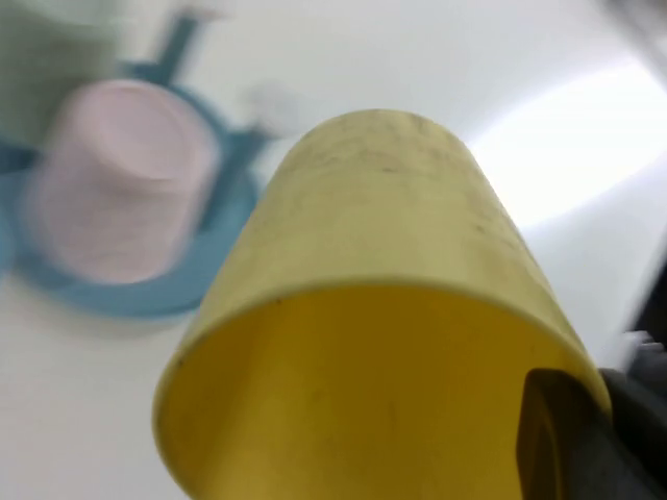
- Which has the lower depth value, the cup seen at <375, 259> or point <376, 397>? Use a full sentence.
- Comparing how far the cup seen at <375, 259> and point <376, 397> are from the camera, the nearer is the cup seen at <375, 259>.
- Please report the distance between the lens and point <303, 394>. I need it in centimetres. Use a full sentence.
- Point <303, 394> is at a depth of 15.3cm.
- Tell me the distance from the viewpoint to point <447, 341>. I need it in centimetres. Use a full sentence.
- Measured from the camera, point <447, 341> is 15.7cm away.
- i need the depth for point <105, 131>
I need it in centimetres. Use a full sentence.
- The scene depth at point <105, 131> is 27.4cm.
